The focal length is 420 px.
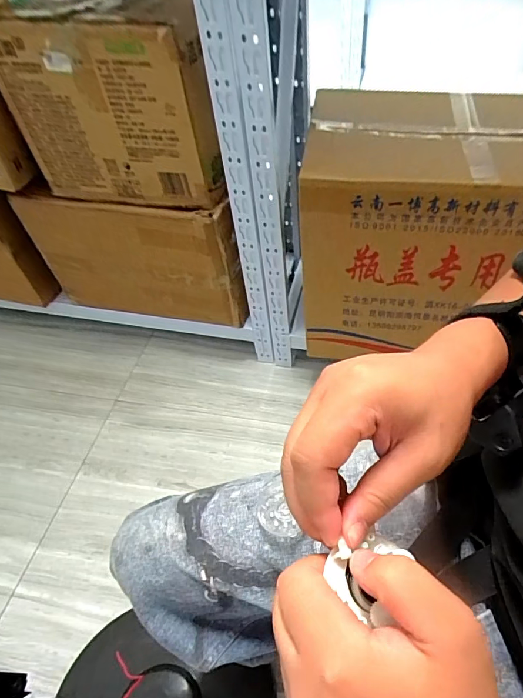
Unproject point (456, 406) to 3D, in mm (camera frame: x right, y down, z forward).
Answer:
(96, 29, 194)

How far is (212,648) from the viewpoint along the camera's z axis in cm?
38.3

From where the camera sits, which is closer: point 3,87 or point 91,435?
point 3,87

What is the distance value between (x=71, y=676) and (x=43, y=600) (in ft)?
0.672

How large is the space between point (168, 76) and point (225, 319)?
52.7 cm

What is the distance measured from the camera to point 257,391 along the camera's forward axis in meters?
1.233

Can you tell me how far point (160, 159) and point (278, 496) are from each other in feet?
2.549

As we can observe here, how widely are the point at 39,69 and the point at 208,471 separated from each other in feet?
2.753

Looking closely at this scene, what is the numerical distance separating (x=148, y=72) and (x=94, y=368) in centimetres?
79.8

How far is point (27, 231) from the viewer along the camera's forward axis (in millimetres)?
1194

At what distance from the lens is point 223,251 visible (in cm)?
105.7

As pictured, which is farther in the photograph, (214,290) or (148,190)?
(214,290)

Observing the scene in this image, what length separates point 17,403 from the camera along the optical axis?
1.315 meters

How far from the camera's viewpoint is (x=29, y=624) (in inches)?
34.51

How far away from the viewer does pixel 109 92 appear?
2.973 ft

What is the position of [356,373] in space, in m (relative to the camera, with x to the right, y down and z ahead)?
(0.043, 0.012, 0.186)

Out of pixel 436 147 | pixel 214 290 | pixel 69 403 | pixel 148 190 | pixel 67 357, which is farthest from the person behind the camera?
pixel 67 357

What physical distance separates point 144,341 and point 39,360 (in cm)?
31.5

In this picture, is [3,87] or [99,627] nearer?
[99,627]

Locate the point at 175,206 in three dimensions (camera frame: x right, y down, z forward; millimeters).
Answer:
(-172, -287, 1028)

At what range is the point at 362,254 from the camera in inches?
34.90

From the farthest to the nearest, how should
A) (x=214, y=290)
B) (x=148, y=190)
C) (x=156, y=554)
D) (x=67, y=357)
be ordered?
(x=67, y=357), (x=214, y=290), (x=148, y=190), (x=156, y=554)

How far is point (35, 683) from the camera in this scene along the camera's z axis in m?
0.780
